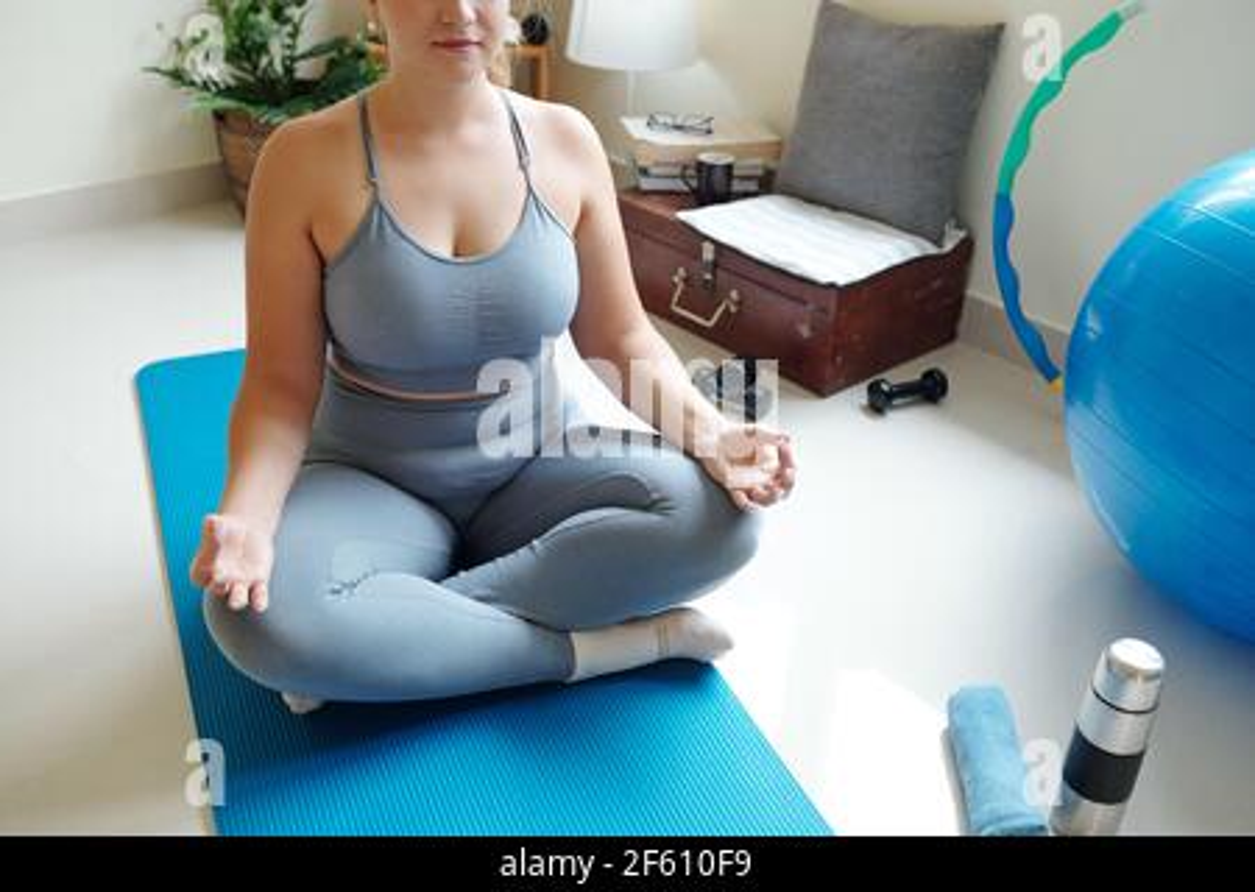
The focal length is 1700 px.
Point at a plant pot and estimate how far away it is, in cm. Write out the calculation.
Position in the image: (241, 151)
Opposite edges: (241, 112), (241, 213)
Size in pixels = 213 − 112 = 101 px
True size ≈ 19.8 cm
Distance from the camera = focal length × true size ÷ size in pixels = 1700 × 19.8 ÷ 101 = 333.3 cm
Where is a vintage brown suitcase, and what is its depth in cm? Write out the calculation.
Position in the image: (790, 302)
Opposite edges: (634, 263), (952, 338)
Size in pixels = √((952 − 634)² + (338 − 263)²) = 327 px
True size ≈ 55.5 cm
Distance from the camera = focal length × true size ÷ size in pixels = 1700 × 55.5 ÷ 327 = 288.5 cm
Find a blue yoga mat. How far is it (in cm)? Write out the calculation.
Position in the image: (450, 742)
Opposite edges: (165, 570), (829, 832)
Size in pixels = √((829 − 165)² + (832 − 570)²) = 714 px
True size ≈ 87.9 cm
Distance from the camera = focal length × true size ÷ size in pixels = 1700 × 87.9 ÷ 714 = 209.3 cm
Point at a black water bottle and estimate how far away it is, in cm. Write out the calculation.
Position in the image: (1108, 740)
Opposite edges: (1080, 834), (1139, 642)
Size in pixels = √((1139 − 1080)² + (834 − 642)²) = 201 px
True size ≈ 23.1 cm
Distance from the camera = focal length × true size ÷ size in pixels = 1700 × 23.1 ÷ 201 = 195.4 cm
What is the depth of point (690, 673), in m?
2.21
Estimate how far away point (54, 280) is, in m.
3.15
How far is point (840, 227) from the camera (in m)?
2.90
